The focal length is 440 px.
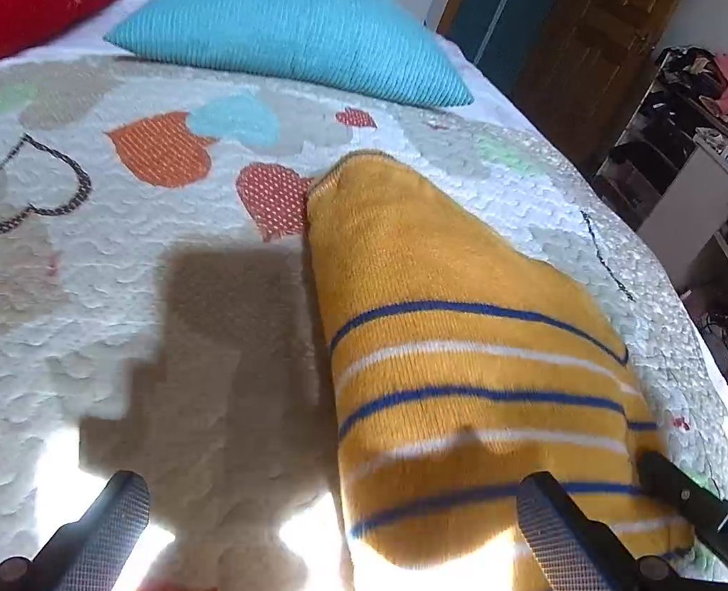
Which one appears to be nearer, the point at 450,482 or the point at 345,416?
the point at 450,482

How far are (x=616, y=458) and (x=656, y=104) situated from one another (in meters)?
2.253

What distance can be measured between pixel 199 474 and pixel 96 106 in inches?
14.44

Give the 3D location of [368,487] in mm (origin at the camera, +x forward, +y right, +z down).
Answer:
(135, 2, 63)

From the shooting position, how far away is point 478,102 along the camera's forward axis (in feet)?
2.262

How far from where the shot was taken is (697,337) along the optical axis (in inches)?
15.32

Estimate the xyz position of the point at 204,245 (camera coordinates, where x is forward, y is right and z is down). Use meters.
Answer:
(0.264, -0.101, -0.034)

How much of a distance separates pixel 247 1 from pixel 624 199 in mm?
2121

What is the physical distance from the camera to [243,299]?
243mm

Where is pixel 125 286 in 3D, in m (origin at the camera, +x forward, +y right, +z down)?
(0.225, -0.137, -0.008)

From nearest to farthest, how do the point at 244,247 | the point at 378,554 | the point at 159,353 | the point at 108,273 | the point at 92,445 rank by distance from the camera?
the point at 378,554 → the point at 92,445 → the point at 159,353 → the point at 108,273 → the point at 244,247

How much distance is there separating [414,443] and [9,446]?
18.1 cm

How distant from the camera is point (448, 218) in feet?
0.783

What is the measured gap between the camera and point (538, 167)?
49.8 cm

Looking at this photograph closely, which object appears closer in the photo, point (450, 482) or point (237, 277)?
point (450, 482)

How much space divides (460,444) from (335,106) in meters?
0.401

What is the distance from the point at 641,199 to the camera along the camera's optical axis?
71.43 inches

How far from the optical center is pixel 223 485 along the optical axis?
0.168m

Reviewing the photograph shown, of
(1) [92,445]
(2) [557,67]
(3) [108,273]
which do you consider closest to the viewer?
(1) [92,445]

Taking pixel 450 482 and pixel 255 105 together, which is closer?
pixel 450 482

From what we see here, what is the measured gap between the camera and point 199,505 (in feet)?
0.520

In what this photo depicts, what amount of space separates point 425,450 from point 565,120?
2877mm

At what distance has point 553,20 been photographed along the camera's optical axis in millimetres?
2459
